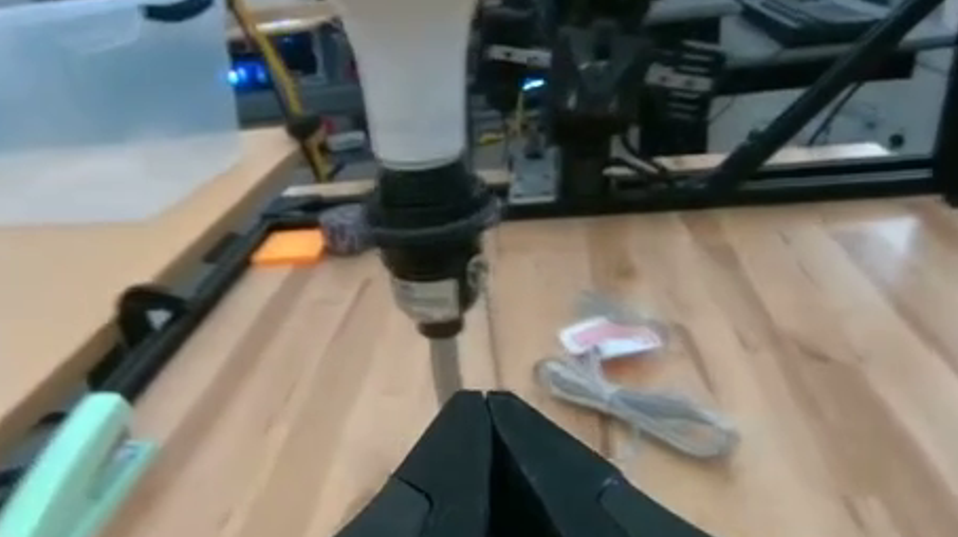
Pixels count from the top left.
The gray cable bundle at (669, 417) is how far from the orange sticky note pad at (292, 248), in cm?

approximately 46.2 cm

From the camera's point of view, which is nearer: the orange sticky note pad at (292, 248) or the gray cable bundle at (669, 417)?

the gray cable bundle

